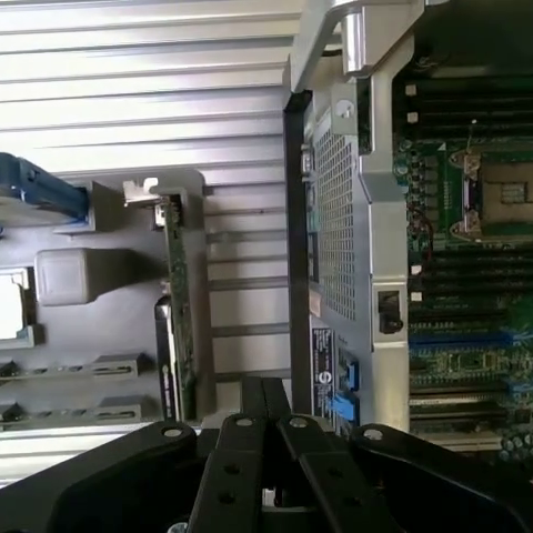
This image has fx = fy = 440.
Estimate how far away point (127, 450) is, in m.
0.096
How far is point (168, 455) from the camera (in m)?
0.097
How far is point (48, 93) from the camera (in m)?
0.369
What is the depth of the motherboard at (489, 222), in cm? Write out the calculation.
Actual size ≈ 29.6 cm
Endpoints: (489, 79), (489, 451)
Apparent size = 451 - 79 = 372 px
Depth = focal length · actual size / apparent size = 440 · 29.6 / 372 = 35.0 cm
